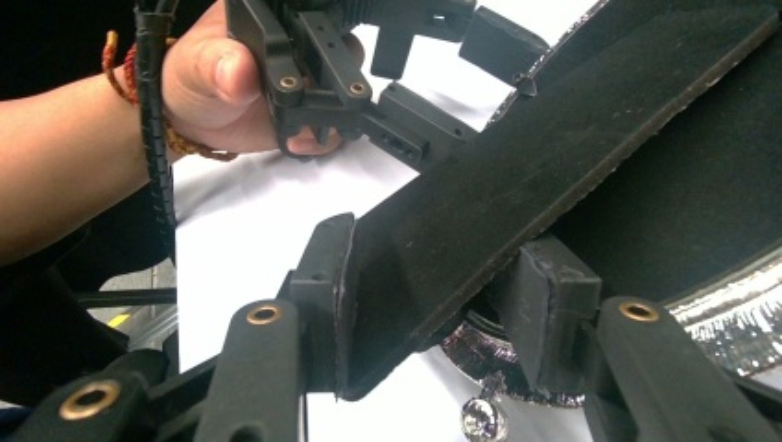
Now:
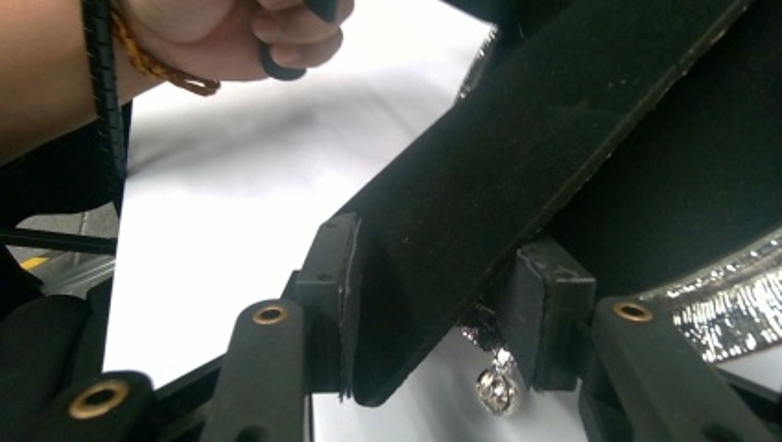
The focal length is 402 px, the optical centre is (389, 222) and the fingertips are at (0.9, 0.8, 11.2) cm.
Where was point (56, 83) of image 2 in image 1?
[110, 170]
